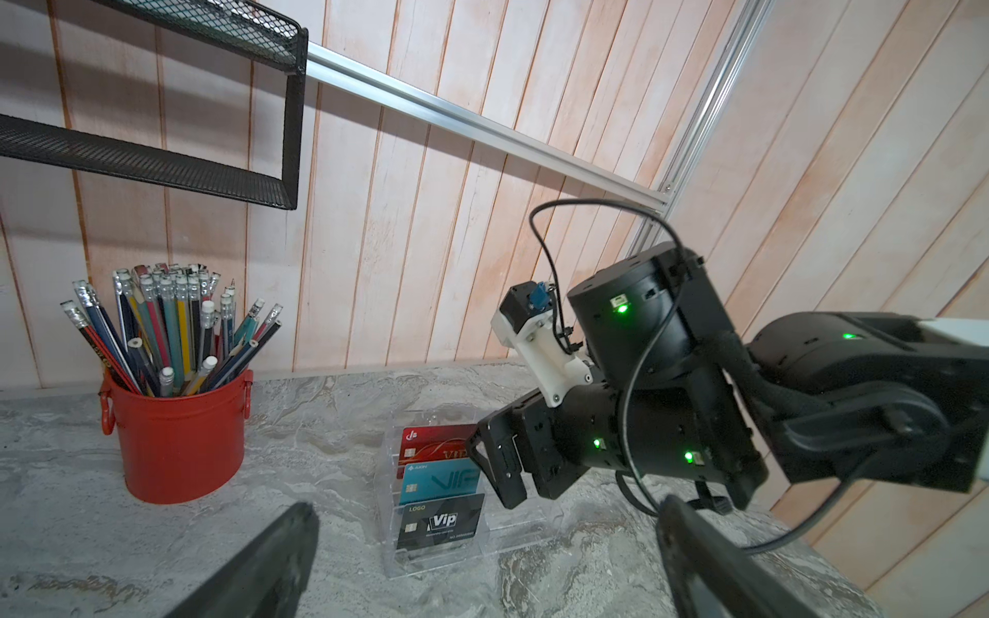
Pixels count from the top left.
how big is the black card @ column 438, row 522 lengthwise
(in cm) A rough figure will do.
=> Approximately 8 centimeters.
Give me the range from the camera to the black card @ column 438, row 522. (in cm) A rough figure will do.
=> Approximately 34 centimeters.
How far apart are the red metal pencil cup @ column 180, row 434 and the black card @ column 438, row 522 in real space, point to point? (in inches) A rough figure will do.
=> Approximately 9 inches.
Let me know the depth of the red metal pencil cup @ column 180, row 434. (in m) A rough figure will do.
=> Approximately 0.28 meters.
